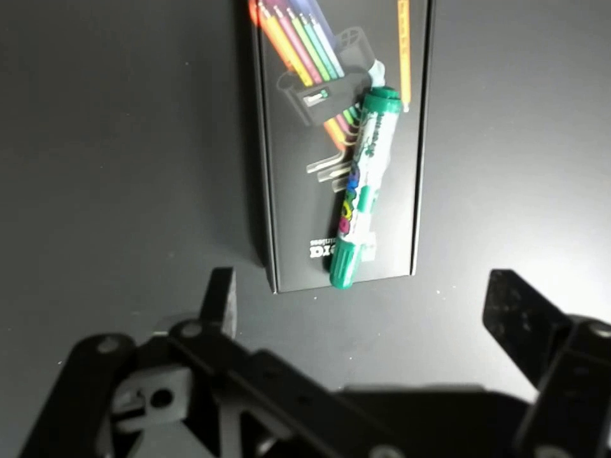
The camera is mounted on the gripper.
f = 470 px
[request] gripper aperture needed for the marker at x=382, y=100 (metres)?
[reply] 0.018
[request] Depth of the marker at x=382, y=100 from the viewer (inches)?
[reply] 9.5
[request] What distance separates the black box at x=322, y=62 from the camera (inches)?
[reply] 9.6
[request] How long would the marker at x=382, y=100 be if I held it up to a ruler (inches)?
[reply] 4.7
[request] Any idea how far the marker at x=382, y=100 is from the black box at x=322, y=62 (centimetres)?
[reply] 3.7
